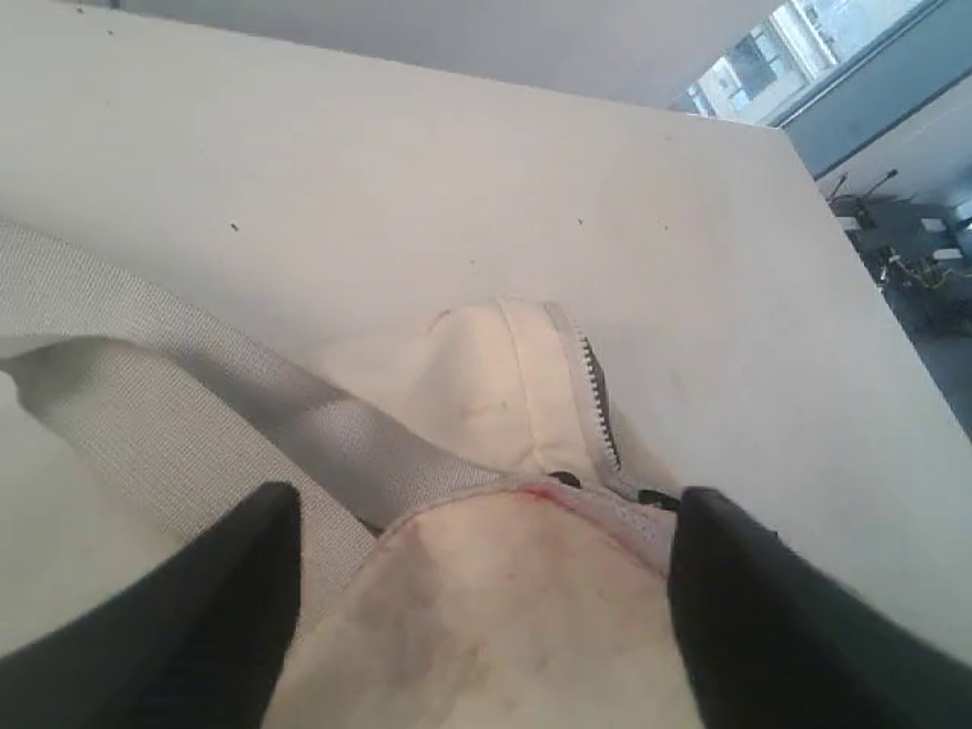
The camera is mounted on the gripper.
In the left-right direction, the wide grey webbing strap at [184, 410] is displaced from the claw by 4.1 in left.
Ignoring sideways offset, the wide grey webbing strap is ahead of the fingertips along the approach axis by 5.3 in.
